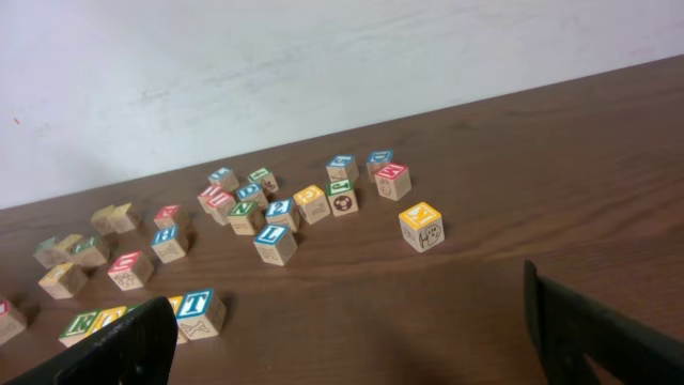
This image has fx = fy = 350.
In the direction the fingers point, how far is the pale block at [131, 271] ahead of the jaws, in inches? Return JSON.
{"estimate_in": 9.5}
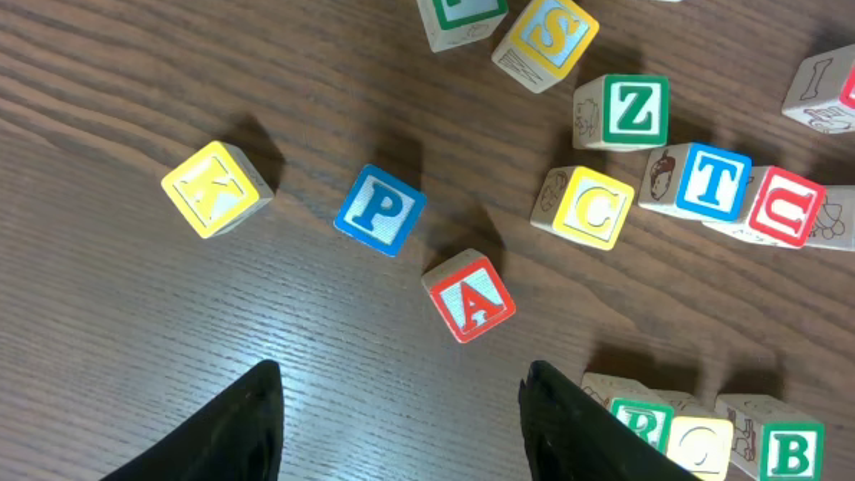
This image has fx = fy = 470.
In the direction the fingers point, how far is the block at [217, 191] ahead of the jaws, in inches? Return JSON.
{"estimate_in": 4.2}
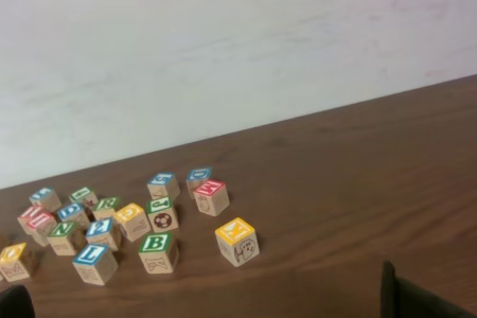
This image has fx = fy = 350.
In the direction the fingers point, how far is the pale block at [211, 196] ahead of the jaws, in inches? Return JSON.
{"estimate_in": 11.4}
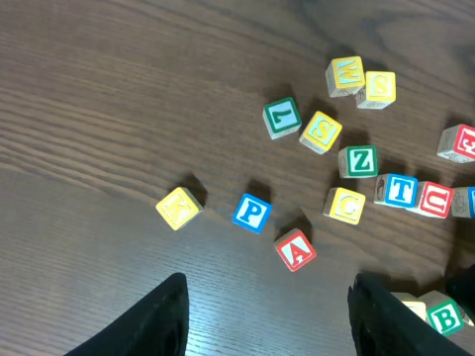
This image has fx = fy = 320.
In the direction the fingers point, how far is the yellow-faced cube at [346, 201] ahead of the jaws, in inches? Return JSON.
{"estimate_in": 7.8}
